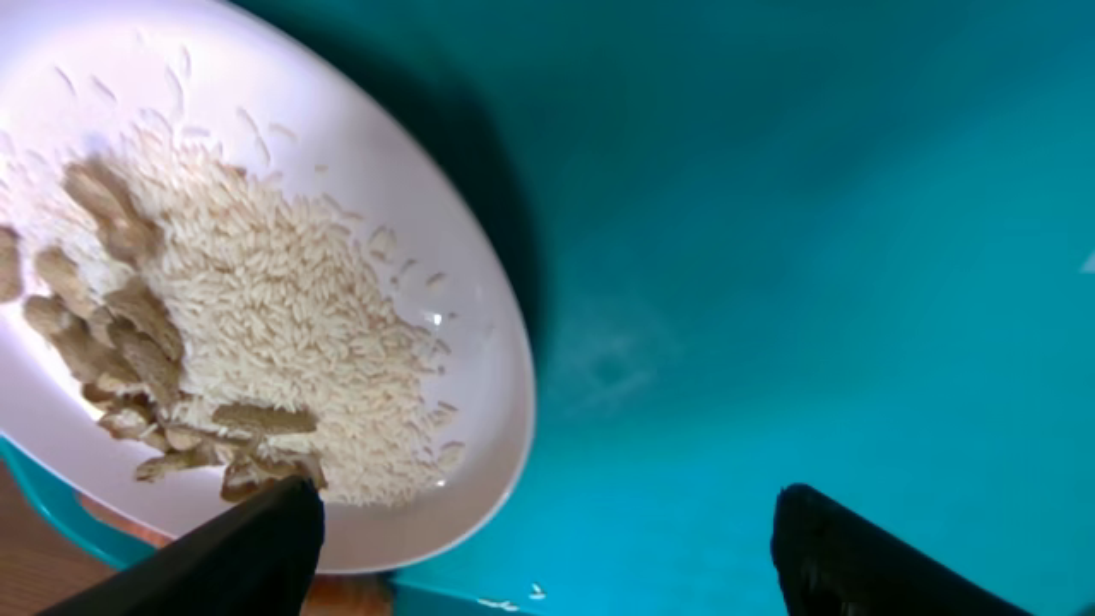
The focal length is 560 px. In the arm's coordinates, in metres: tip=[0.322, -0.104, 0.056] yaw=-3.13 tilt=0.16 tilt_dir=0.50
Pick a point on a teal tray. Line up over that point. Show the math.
Teal tray: pixel (774, 178)
Going straight down, the gripper lands at: (579, 314)
Gap right in the image ≈ 0.042 m
Gap up in the image ≈ 0.041 m
Image right, in the arm's axes = (cos(yaw), sin(yaw)) = (cos(-3.13), sin(-3.13)) = (-1.000, -0.012)
Image up, in the arm's axes = (-sin(yaw), cos(yaw)) = (0.012, -1.000)
Move = gap right × image right + gap up × image up = 0.042 × (-1.000, -0.012) + 0.041 × (0.012, -1.000) = (-0.042, -0.042) m
Target = tip + move = (0.322, -0.104) + (-0.042, -0.042) = (0.280, -0.146) m
Distance to move = √((-0.042)² + (-0.042)²) = 0.059 m
Lined up already (within 0.02 m)? 0.059 ≥ 0.02, so no
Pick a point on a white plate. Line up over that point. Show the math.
White plate: pixel (115, 43)
Going straight down, the gripper lands at: (579, 314)
Gap right in the image ≈ -0.105 m
Gap up in the image ≈ 0.066 m
Image right, in the arm's axes = (cos(yaw), sin(yaw)) = (cos(-3.13), sin(-3.13)) = (-1.000, -0.012)
Image up, in the arm's axes = (-sin(yaw), cos(yaw)) = (0.012, -1.000)
Move = gap right × image right + gap up × image up = -0.105 × (-1.000, -0.012) + 0.066 × (0.012, -1.000) = (0.106, -0.065) m
Target = tip + move = (0.322, -0.104) + (0.106, -0.065) = (0.428, -0.169) m
Distance to move = √(0.106² + (-0.065)²) = 0.124 m
Lined up already (within 0.02 m)? 0.124 ≥ 0.02, so no
